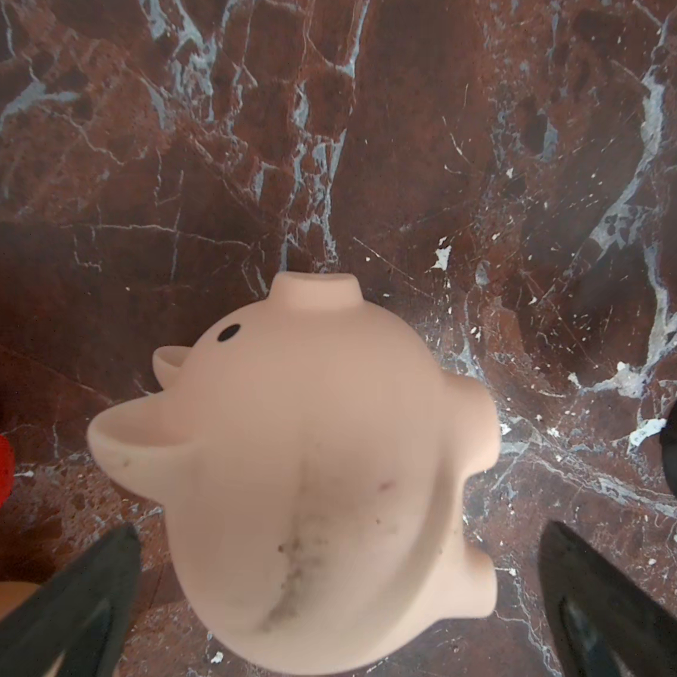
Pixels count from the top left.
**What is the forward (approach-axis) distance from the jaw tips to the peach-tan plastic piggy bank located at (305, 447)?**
Around 1 centimeter

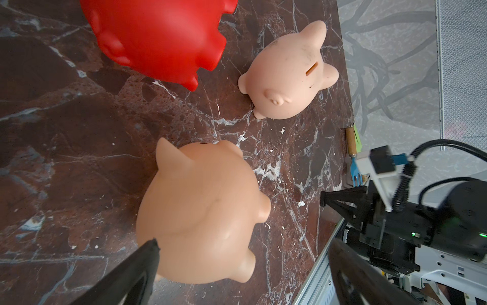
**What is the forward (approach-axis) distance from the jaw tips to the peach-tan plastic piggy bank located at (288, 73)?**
Around 16 centimeters

